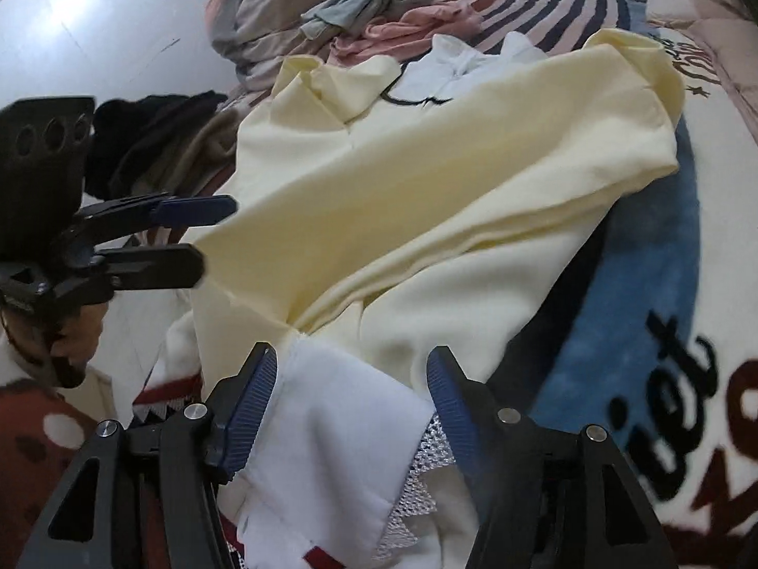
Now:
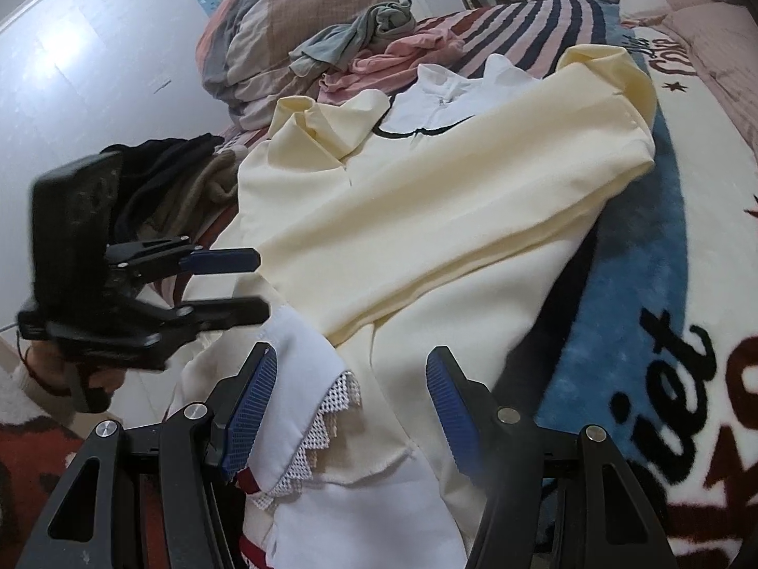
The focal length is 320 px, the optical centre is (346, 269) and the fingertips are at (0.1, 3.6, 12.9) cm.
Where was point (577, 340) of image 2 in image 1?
[580, 336]
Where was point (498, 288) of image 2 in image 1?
[502, 272]
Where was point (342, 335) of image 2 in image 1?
[331, 312]
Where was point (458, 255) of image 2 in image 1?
[461, 229]
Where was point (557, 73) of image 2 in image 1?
[584, 52]
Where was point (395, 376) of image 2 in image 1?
[384, 355]
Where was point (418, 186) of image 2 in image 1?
[423, 155]
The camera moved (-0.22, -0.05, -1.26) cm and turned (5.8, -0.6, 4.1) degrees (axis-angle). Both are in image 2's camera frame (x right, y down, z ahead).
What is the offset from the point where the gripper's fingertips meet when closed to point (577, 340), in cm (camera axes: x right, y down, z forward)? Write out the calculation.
In image 1: (580, 336)
Lens distortion: large, but it has little effect on this depth
With the camera's turn undone = (580, 336) rotated by (-5.8, 0.6, -4.1) degrees = (596, 354)
Shift in x = 596 - 577 = 19 px
Pixels from centre = 596 - 346 = 250 px
Depth = (focal length * move right - pixels from centre * move ahead) / shift = (320 * (-0.22) - 250 * (-1.26)) / 19 = (-70.4 - (-315)) / 19 = 244.6 / 19 = 12.9 cm
Right of the camera ~ 11.8 cm
Down from the camera ~ 3.6 cm
Offset = (right, down, depth) - fingertips = (11.8, 3.6, 12.9) - (0.1, 3.6, 12.9) = (11.7, 0.0, 0.0) cm
Between the fingers? no
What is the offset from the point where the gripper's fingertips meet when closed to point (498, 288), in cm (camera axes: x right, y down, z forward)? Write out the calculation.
In image 1: (502, 272)
Lens distortion: small
With the camera's turn undone = (502, 272) rotated by (-5.8, 0.6, -4.1) degrees = (508, 293)
Shift in x = 508 - 498 = 10 px
Pixels from centre = 508 - 346 = 162 px
Depth = (focal length * move right - pixels from centre * move ahead) / shift = (320 * (-0.22) - 162 * (-1.26)) / 10 = (-70.4 - (-204.12)) / 10 = 133.72 / 10 = 13.4 cm
Right of the camera ~ 6.9 cm
Down from the camera ~ 0.9 cm
Offset = (right, down, depth) - fingertips = (6.9, 0.9, 13.4) - (0.1, 3.6, 12.9) = (6.8, -2.7, 0.5) cm
Between the fingers? no
